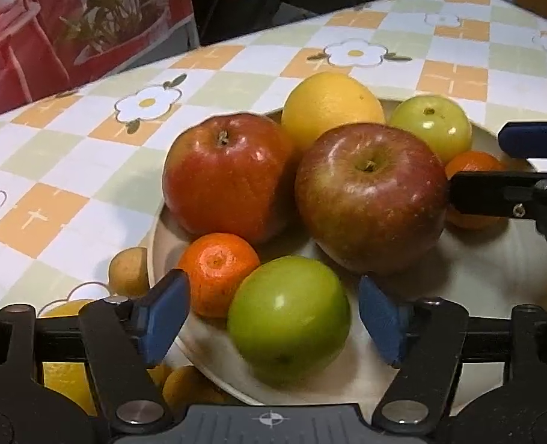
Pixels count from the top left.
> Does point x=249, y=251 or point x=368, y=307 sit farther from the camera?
Point x=249, y=251
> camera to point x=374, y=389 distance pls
16 centimetres
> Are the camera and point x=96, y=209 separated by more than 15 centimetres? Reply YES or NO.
YES
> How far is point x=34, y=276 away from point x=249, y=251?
13 centimetres
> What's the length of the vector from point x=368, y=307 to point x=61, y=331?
9 centimetres
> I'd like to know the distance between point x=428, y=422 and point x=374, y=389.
11 centimetres
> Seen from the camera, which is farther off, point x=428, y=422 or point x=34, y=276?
Point x=34, y=276
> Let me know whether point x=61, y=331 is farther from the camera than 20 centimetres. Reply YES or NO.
NO
